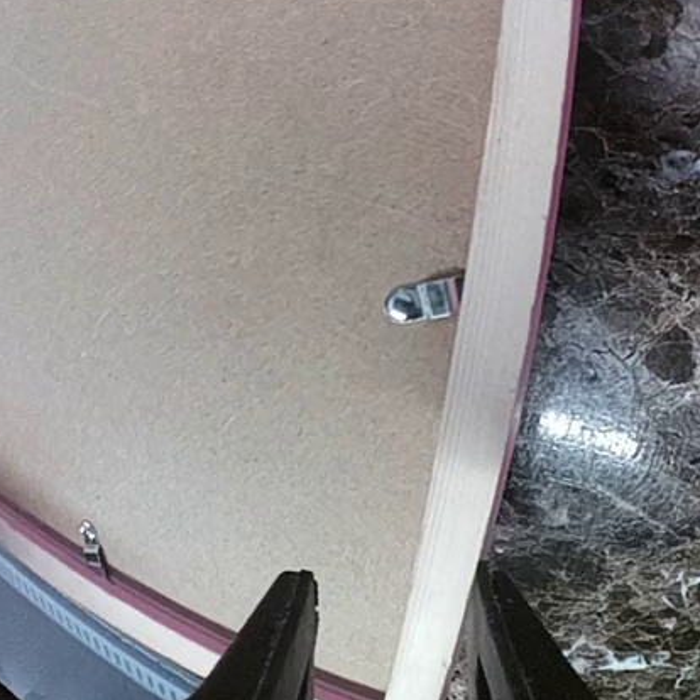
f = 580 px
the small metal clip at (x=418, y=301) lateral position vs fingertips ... right by 0.7cm
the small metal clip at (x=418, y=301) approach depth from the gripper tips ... 7.6cm
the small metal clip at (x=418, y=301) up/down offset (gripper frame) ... up by 2.2cm
